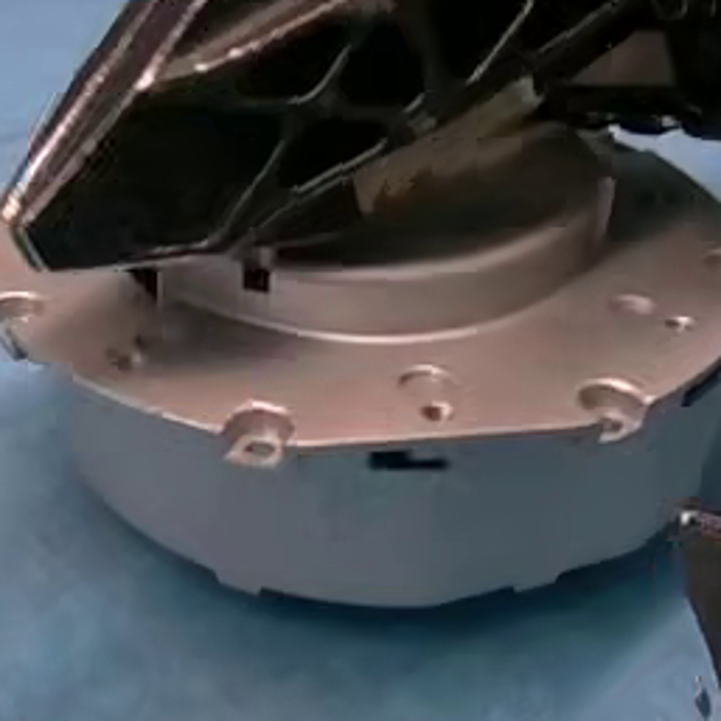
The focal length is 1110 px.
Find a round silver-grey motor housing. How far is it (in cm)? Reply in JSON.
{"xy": [447, 405], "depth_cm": 11.7}
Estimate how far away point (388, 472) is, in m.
0.115
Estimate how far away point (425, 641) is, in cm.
13.6
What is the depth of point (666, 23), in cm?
11.8
